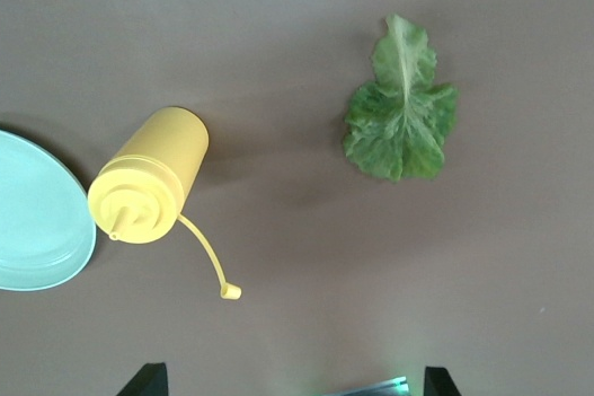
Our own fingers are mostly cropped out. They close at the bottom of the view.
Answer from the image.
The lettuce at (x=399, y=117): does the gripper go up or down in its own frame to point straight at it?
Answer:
up
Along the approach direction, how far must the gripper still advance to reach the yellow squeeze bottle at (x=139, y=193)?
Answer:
14.7 cm
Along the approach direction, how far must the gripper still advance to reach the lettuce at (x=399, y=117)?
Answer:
29.8 cm
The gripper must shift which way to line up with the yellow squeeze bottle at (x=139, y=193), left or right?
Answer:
left
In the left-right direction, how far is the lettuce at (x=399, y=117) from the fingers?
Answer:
right 8.6 cm
